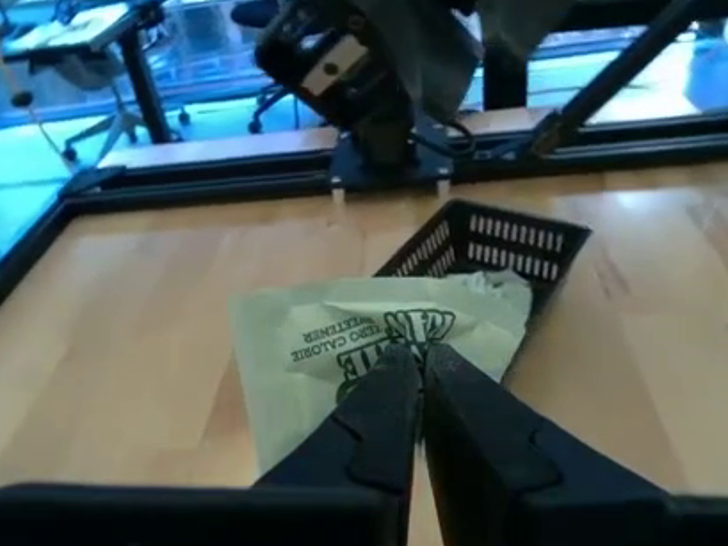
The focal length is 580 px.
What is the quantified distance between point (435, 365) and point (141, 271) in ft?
1.650

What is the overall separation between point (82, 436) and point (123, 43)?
7.083 feet

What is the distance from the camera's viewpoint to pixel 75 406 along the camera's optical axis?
413mm

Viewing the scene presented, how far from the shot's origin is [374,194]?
602mm

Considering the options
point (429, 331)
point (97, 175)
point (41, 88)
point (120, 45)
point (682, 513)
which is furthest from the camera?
point (41, 88)

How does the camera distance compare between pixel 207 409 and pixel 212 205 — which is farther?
pixel 212 205

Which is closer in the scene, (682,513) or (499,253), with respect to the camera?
(682,513)

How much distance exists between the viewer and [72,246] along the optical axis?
0.602 metres

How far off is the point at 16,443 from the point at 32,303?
0.580 feet

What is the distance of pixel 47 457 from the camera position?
0.376 metres

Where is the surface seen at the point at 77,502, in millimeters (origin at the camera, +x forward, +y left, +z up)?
(34, 18, -14)

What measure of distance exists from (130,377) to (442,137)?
0.392 metres

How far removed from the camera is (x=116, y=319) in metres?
0.489

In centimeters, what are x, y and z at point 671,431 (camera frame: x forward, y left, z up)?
(33.5, -17.7, -9.1)

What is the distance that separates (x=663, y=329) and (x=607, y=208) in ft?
0.524

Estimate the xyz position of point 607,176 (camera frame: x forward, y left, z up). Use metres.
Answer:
(0.568, -0.237, 0.094)

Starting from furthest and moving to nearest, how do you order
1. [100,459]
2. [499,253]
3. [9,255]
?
1. [9,255]
2. [499,253]
3. [100,459]

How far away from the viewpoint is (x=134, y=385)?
1.386 feet

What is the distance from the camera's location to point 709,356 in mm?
376

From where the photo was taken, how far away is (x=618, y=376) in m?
0.372

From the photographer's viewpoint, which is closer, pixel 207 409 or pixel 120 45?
pixel 207 409

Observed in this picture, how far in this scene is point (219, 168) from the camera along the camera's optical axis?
2.185 ft

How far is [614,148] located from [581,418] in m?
0.333
